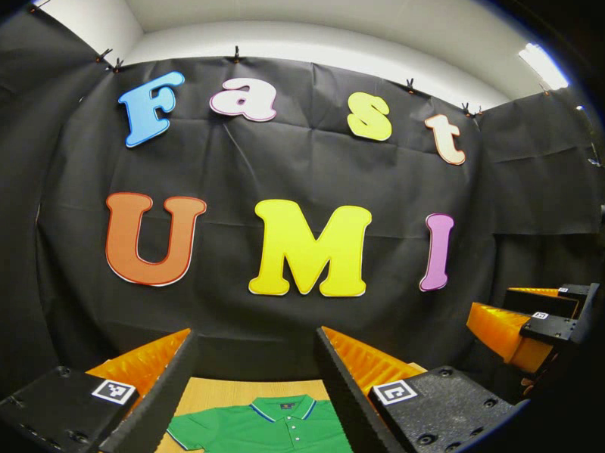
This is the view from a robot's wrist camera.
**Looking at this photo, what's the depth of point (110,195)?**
54.1 centimeters

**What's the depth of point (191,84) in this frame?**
66.9 centimeters

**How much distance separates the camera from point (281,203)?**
65.5 centimeters

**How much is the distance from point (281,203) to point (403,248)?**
40.9 centimeters

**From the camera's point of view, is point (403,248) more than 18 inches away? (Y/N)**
Y

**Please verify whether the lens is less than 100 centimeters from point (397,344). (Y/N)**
Y

